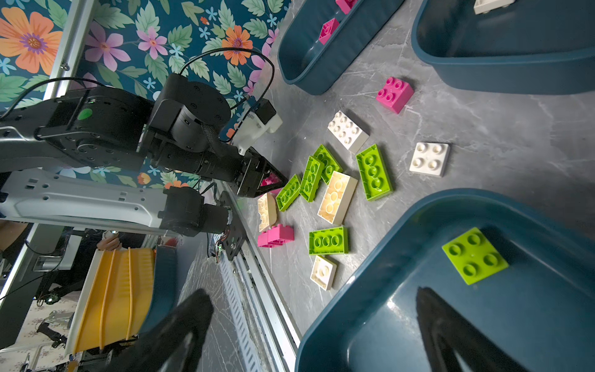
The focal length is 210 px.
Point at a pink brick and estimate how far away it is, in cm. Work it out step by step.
Location: (393, 96)
Edges: (384, 86), (406, 102)
Size in pixels = sqrt((406 - 384)^2 + (102 - 86)^2) = 27 px
True size ≈ 3.4 cm
Depth = focal length * true size / size in pixels = 210 * 3.4 / 27 = 26.4 cm
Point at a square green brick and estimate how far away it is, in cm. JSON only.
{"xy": [474, 256], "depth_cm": 16.5}
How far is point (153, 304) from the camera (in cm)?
61.5
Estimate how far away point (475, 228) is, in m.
0.170
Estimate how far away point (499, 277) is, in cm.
16.5
